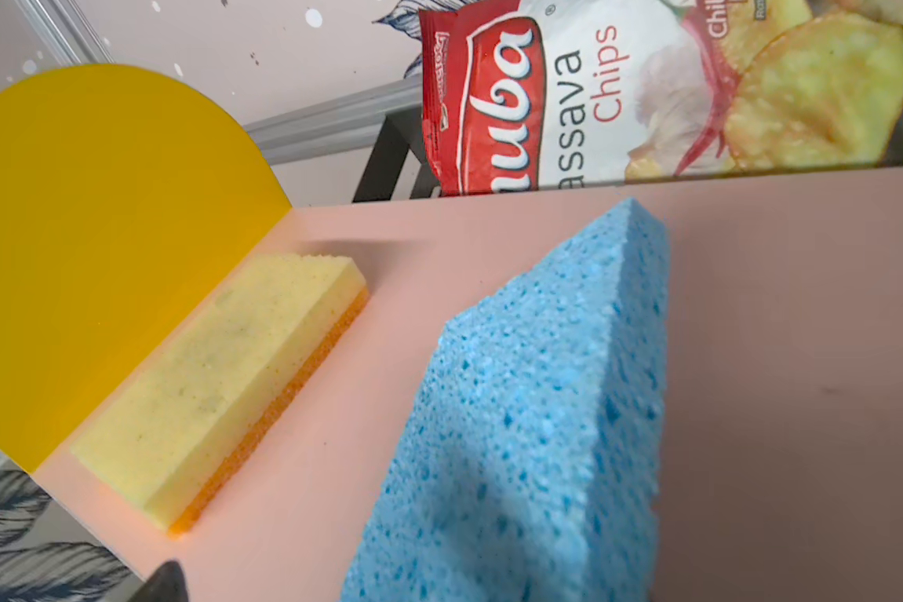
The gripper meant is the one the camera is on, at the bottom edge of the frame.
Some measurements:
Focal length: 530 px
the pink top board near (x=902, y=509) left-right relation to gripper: right
